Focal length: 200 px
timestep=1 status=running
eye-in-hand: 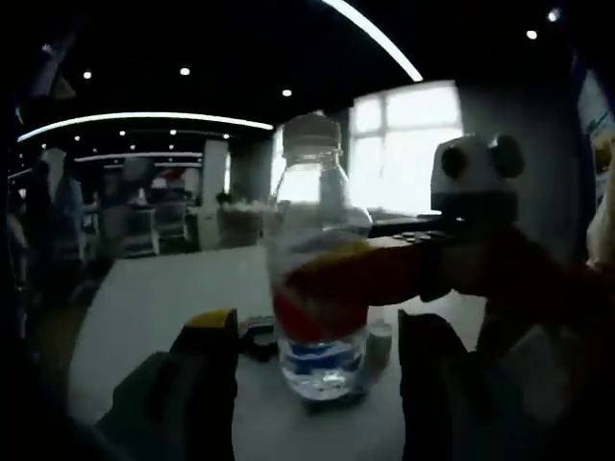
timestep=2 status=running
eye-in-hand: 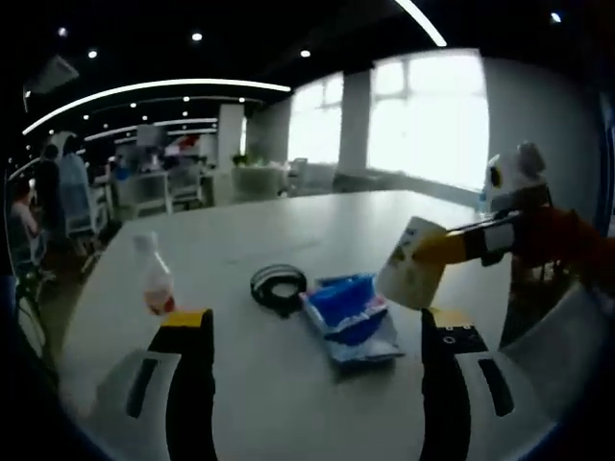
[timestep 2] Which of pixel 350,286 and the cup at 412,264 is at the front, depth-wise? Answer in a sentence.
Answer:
Comparing how far pixel 350,286 and the cup at 412,264 are from the camera, the nearer is the cup at 412,264.
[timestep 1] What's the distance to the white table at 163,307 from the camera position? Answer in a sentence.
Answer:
The white table at 163,307 has a depth from the camera of 0.44 meters.
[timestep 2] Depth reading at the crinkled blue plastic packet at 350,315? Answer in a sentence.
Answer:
Looking through the camera, the crinkled blue plastic packet at 350,315 is about 0.30 meters away.
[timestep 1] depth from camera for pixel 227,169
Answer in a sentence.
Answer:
In camera coordinates, pixel 227,169 has a depth of 5.03 meters.
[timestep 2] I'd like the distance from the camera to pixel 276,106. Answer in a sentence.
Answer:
The distance between the lens and pixel 276,106 is 4.59 meters.
